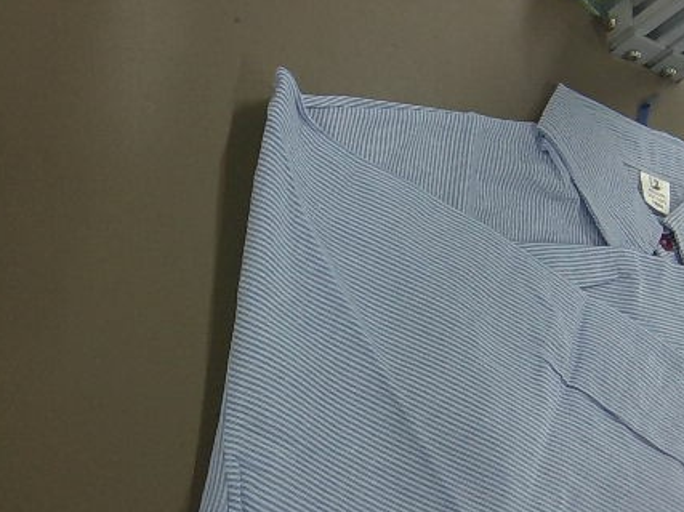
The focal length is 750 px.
- Could you figure out which of the collar at x=635, y=165 and the point at x=50, y=381 is farther away?
- The collar at x=635, y=165.
- Work out which of the point at x=625, y=149 and the point at x=160, y=192 is closer to the camera.
- The point at x=160, y=192.
- Say whether the point at x=12, y=55 sits closer to the lens than the point at x=409, y=36 does.
- Yes.
- I'm checking: the point at x=354, y=295 further than 0.89 m from the camera?
- No.
- Measure the point at x=354, y=295 to the collar at x=635, y=165, straight line.
- Roughly 0.233 m.
- Tell me the distance from the camera to the point at x=45, y=34.
- Roughly 0.342 m.
